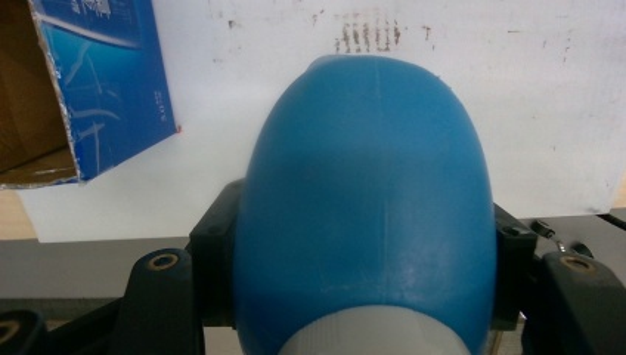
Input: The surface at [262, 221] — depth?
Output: about 0.071 meters
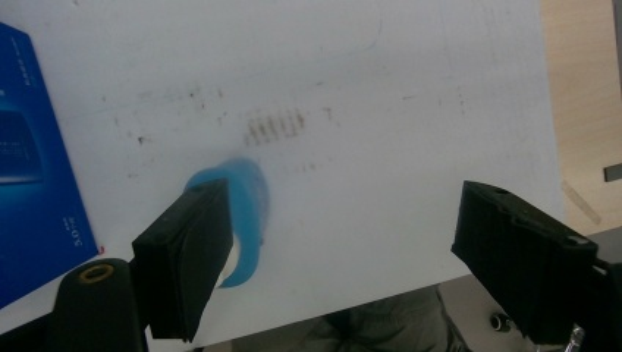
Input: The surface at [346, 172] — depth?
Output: about 0.380 meters
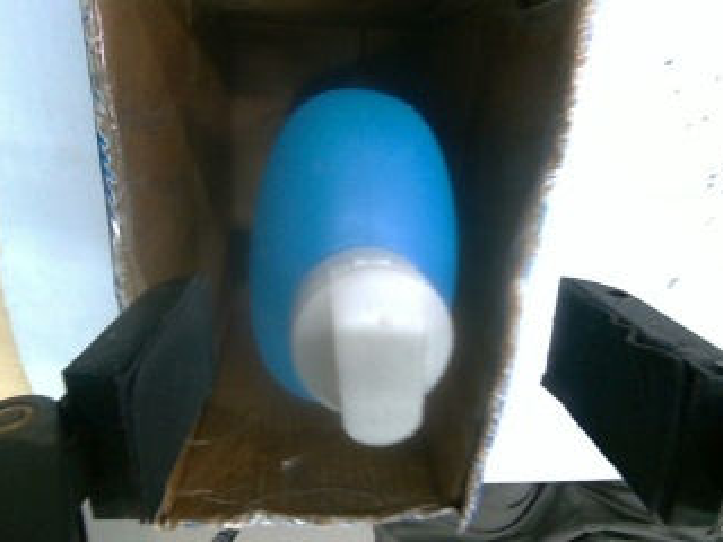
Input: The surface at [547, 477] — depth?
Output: about 0.378 meters
